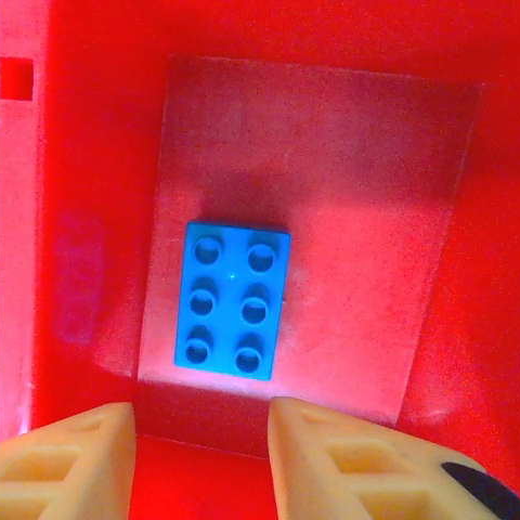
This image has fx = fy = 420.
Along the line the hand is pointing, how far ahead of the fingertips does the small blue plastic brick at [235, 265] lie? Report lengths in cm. 4.7 cm.
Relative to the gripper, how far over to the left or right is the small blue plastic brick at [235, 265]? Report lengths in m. Right by 0.011 m.
